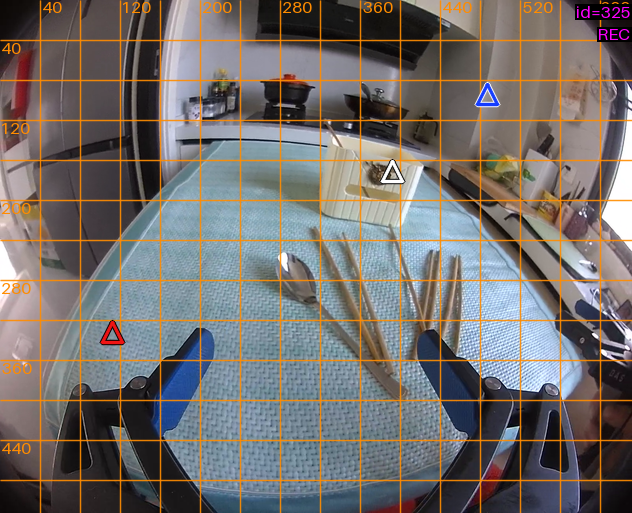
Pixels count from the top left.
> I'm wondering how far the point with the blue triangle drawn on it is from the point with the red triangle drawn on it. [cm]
It comes to 143.2 cm.
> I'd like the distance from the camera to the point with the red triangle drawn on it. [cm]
It's roughly 18.1 cm from the lens.
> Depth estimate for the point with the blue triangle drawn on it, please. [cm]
Approximately 71.3 cm.
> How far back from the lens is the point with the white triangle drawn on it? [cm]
Its depth is about 36.1 cm.
